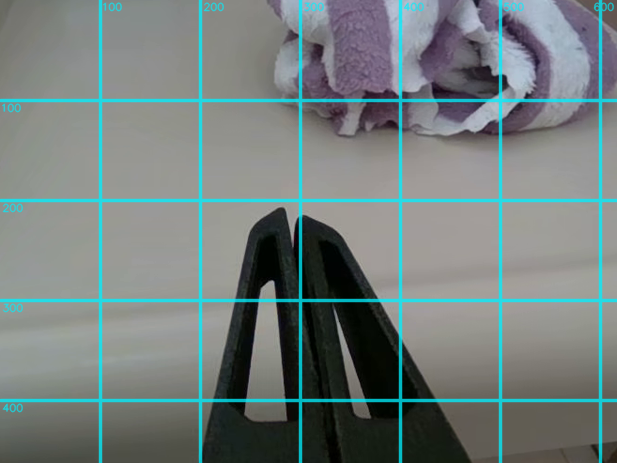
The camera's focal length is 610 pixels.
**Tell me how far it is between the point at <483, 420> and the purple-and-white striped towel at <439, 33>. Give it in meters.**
Somewhere around 0.152 metres.

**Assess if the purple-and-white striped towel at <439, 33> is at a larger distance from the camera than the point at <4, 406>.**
yes

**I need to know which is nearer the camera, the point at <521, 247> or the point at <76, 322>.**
The point at <76, 322>, by the look of it.

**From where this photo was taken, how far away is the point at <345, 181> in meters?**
The point at <345, 181> sits about 0.249 metres away.

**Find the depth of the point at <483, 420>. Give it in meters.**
I'd say 0.207 metres.

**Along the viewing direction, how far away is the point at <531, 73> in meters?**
Maybe 0.255 metres.

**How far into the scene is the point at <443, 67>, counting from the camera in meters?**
Maybe 0.251 metres.

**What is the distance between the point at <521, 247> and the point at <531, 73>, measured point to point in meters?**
Roughly 0.077 metres.

